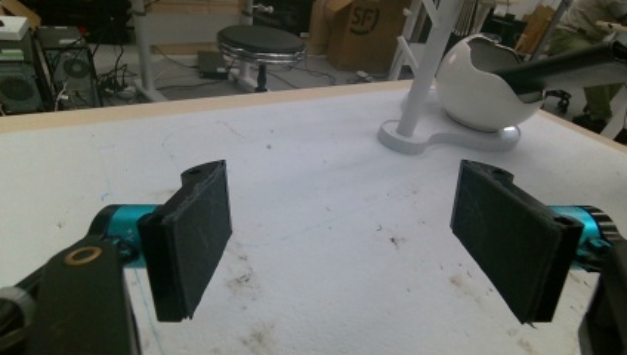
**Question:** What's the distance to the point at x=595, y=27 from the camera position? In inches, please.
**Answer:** Close to 90.9in.

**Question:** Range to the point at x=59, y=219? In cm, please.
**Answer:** Roughly 21.5cm from the viewpoint.

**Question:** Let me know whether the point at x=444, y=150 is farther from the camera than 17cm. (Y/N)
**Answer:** Y.

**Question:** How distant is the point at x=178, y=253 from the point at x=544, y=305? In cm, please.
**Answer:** ~8.3cm

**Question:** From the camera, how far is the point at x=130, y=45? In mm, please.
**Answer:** About 2243mm.

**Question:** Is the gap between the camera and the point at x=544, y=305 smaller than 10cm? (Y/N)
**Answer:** Y.

